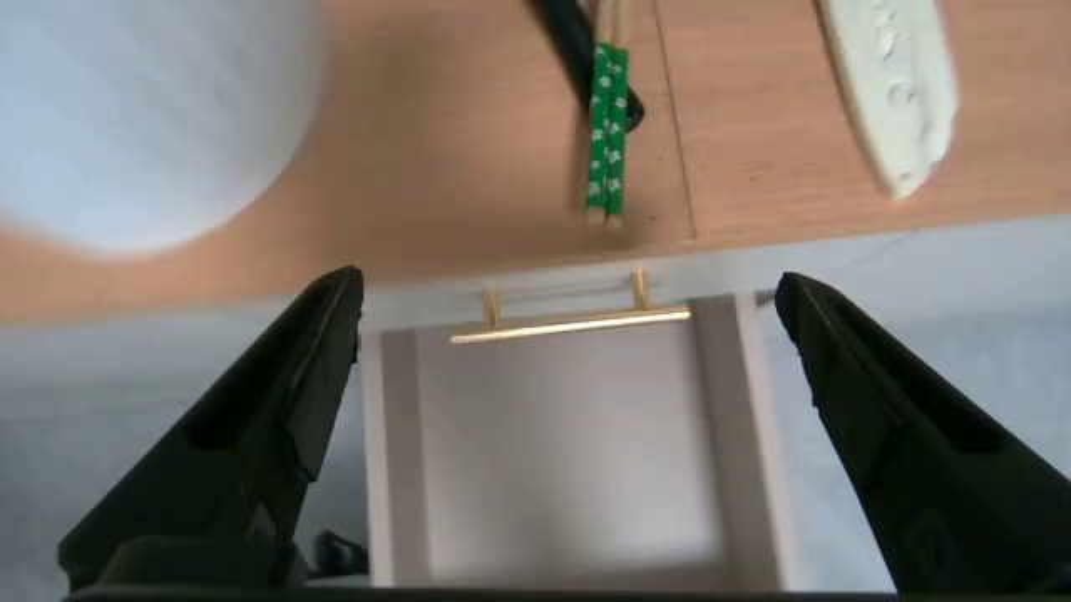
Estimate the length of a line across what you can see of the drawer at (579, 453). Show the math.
Physical size ≈ 35.8 cm
Opposite edges: (368, 466), (777, 441)
Apparent size = √((777 - 368)² + (466 - 441)²) = 410 px
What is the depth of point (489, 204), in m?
0.239
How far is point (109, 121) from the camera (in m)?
0.176
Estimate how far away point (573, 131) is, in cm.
24.6
